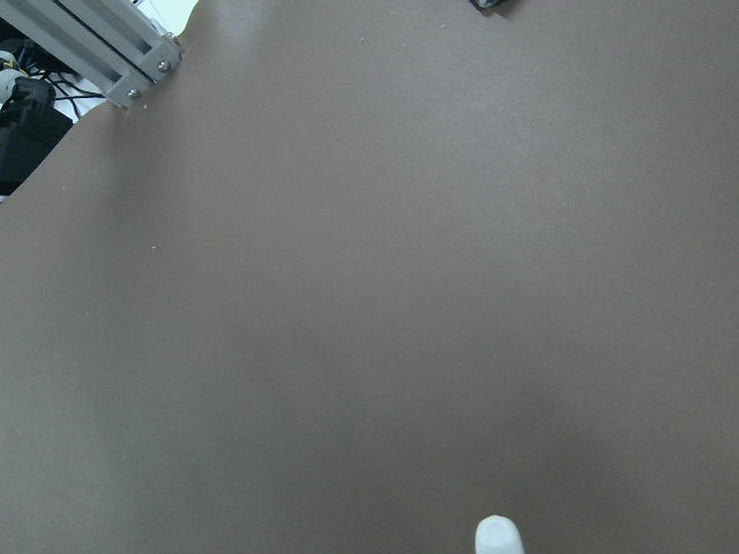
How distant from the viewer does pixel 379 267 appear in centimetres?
31.4

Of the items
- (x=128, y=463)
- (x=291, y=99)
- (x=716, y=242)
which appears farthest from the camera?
(x=291, y=99)

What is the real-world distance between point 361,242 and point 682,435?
0.626ft

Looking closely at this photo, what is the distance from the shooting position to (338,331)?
312 mm

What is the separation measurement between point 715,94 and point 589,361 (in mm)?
153

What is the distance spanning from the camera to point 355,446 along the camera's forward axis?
0.950 ft

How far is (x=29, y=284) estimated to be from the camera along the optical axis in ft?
1.386

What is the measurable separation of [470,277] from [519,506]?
0.116 m

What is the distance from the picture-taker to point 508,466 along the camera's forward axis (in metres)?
0.259

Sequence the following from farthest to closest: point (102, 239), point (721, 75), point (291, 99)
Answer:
point (102, 239) > point (291, 99) > point (721, 75)

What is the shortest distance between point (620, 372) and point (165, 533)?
27.1 cm

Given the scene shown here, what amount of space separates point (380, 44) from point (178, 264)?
205mm

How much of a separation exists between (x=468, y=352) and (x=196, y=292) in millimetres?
187

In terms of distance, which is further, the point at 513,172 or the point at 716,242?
the point at 513,172

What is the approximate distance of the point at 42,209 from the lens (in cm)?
44.2

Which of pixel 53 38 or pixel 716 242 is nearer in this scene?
pixel 716 242

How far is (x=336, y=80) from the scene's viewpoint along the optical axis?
0.365 meters

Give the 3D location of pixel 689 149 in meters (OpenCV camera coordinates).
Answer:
(0.161, -0.064, 0.269)

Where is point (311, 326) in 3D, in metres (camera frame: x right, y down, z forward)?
(-0.036, 0.030, 0.320)

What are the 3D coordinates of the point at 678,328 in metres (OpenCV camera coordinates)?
(0.143, 0.025, 0.249)

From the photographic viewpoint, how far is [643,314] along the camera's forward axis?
25.6 centimetres

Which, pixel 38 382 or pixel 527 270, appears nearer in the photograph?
pixel 527 270

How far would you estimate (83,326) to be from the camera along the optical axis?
1.273 feet
